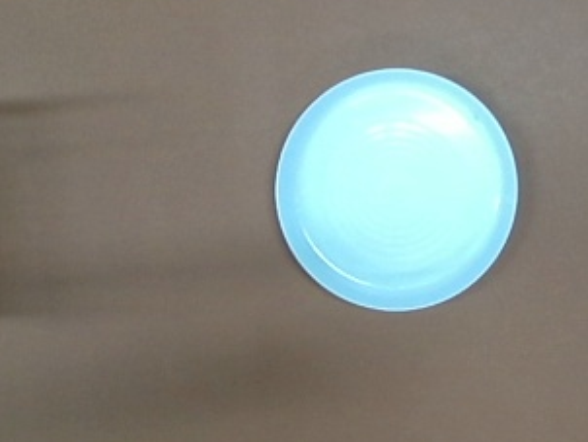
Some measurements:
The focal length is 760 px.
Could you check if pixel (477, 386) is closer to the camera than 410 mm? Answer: no
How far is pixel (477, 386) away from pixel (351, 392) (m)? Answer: Looks like 0.103 m.
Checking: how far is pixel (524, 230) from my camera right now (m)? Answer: 0.579 m, roughly.
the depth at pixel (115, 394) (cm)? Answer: Its depth is about 62.9 cm.
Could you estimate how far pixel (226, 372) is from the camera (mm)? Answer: The camera is 617 mm from pixel (226, 372).
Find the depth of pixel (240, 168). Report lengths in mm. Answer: About 601 mm from the camera.
